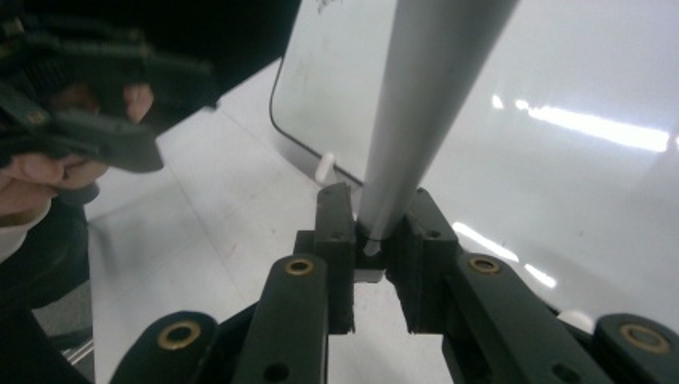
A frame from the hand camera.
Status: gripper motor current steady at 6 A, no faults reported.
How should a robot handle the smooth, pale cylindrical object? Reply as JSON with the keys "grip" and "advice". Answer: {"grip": "pinch from both sides", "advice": "Hold it firmly enough that it doesn't slip, and move it slowly so it doesn't hit anything nearby."}
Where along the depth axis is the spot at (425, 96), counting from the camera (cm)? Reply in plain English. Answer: The estimated depth of the spot at (425, 96) from the camera is 5 centimeters.
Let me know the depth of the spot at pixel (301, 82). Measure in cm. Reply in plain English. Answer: The spot at pixel (301, 82) has a depth from the camera of 29 centimeters.
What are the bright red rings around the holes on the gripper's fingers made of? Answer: The rings around the holes aren't bright red; they are a brassy gold colour.
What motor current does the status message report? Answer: The status message reports a gripper motor current of 6 A.
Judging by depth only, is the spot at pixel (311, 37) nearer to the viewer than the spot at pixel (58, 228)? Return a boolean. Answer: true
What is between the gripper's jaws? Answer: a pale grey cylindrical rod
